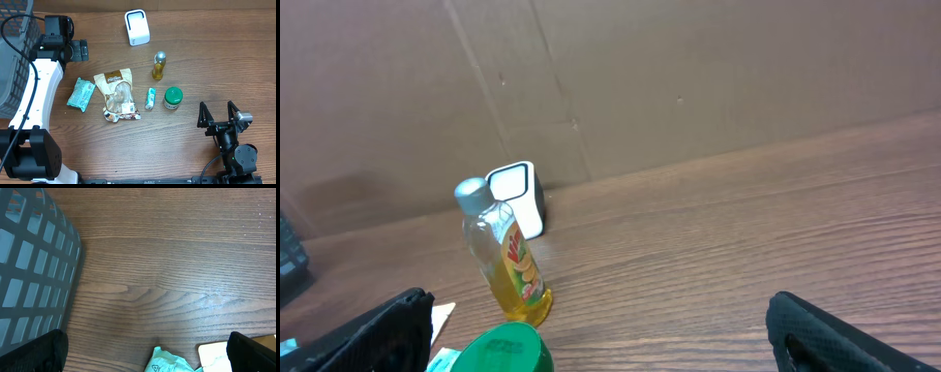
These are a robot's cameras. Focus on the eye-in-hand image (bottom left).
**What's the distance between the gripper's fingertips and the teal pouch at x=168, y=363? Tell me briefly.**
The teal pouch at x=168, y=363 is 16.6 cm away.

